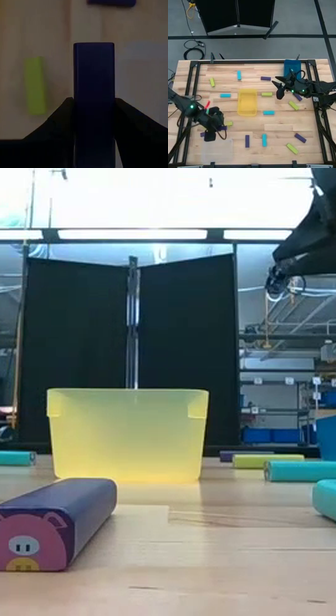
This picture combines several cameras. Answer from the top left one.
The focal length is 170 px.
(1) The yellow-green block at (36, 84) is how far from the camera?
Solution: approximately 0.219 metres
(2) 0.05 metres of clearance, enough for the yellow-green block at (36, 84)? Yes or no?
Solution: yes
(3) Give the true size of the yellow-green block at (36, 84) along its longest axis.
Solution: approximately 0.076 metres
